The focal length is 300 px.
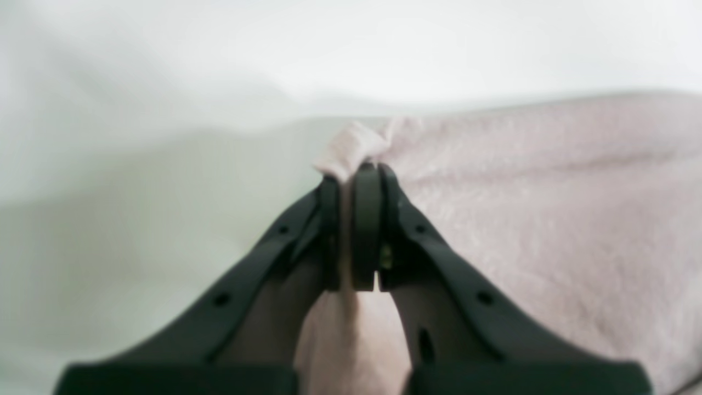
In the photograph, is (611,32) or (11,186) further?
(611,32)

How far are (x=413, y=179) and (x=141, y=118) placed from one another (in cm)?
12.0

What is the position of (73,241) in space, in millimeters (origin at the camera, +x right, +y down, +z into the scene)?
(-121, 17, 125)

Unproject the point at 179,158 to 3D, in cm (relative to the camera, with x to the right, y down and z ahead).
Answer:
(-7.7, -1.8, 13.0)

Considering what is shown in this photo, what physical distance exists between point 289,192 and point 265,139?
0.087ft

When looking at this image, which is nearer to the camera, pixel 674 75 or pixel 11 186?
pixel 11 186

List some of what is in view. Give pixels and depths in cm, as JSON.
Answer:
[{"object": "white table", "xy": [137, 165], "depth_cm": 12.7}, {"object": "T-shirt", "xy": [549, 219], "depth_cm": 14.9}]

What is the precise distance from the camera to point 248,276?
66mm

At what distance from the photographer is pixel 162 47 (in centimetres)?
12.4

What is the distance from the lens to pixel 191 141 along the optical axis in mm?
130

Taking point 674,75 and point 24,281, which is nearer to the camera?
point 24,281

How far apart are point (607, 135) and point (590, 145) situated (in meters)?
0.01

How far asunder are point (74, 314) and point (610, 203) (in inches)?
10.39

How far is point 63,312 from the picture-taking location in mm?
128

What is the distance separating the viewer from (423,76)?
0.482ft

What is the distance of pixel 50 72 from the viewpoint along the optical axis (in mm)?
118

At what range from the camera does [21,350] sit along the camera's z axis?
0.13 meters

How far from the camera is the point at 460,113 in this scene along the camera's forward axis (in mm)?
148
